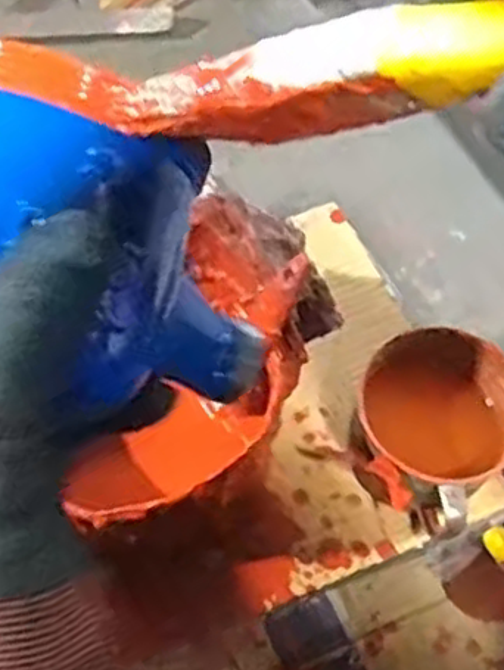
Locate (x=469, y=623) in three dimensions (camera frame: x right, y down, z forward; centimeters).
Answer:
(18.0, 24.1, 77.0)

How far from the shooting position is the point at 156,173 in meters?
0.224

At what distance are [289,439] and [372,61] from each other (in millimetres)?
437

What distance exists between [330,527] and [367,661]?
0.241 m

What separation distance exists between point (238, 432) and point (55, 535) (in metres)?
0.362

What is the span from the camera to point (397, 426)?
542mm

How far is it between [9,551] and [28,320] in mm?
48

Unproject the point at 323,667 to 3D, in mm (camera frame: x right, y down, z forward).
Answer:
(58, 274, 748)

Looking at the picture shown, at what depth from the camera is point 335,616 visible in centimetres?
76.8

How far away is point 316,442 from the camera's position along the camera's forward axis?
598 mm

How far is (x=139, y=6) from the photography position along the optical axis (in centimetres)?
115.8

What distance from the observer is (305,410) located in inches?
23.81

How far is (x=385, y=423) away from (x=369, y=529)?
75 millimetres

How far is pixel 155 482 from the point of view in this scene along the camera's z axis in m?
0.531

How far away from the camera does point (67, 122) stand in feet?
0.689

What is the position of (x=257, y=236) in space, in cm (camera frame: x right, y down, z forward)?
(0.2, -5.3, 49.3)

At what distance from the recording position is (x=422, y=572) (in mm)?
794
